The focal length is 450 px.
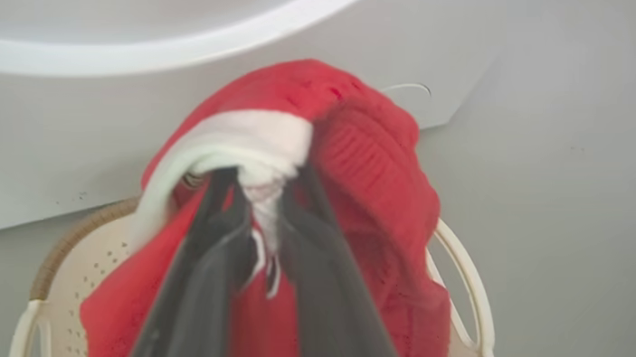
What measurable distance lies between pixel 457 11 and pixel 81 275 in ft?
1.211

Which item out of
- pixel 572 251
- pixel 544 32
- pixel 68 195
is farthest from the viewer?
pixel 544 32

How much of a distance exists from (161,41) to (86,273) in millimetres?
196

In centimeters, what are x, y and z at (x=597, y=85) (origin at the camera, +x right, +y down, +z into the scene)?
(39.4, -13.3, 66.2)

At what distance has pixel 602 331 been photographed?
508mm

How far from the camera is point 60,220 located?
1.562 ft

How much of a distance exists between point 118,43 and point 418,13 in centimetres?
22.7

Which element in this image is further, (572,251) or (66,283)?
(572,251)

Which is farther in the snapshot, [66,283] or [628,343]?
[628,343]

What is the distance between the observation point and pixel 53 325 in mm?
319

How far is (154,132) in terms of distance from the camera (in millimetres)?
375

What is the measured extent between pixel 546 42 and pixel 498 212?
1.021ft

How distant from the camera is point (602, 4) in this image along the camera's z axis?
0.744 meters

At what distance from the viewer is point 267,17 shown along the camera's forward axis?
0.317 metres

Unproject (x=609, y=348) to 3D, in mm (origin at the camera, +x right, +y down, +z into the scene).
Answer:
(294, 172, 501)

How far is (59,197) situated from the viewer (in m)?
0.421

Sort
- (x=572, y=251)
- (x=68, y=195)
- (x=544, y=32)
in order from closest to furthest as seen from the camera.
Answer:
1. (x=68, y=195)
2. (x=572, y=251)
3. (x=544, y=32)

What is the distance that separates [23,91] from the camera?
28.3 cm

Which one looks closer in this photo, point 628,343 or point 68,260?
point 68,260

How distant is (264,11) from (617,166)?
1.695ft

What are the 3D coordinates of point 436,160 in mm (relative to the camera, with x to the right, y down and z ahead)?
(144, -23, 575)

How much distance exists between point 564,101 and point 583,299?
10.60 inches

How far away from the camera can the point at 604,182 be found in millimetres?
590
